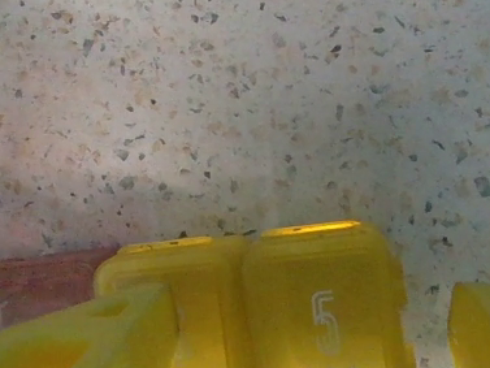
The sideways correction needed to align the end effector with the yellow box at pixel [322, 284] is 2 millimeters to the right.
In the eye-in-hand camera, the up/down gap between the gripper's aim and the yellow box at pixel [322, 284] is 6 millimeters up.
